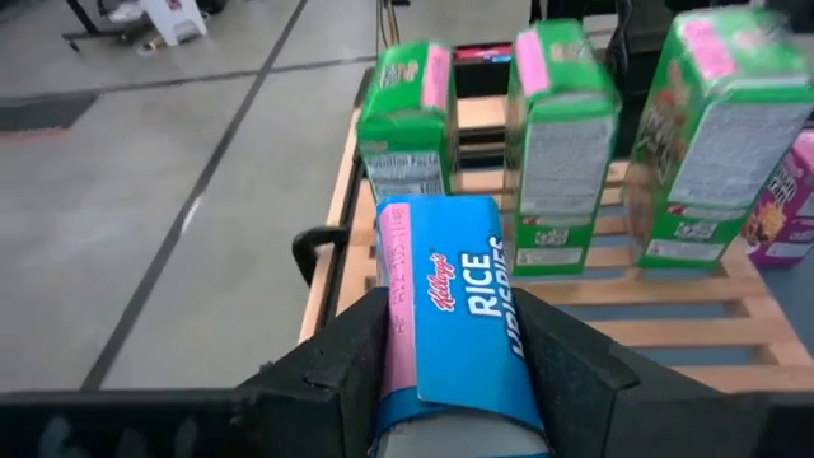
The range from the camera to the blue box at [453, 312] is 90 mm.
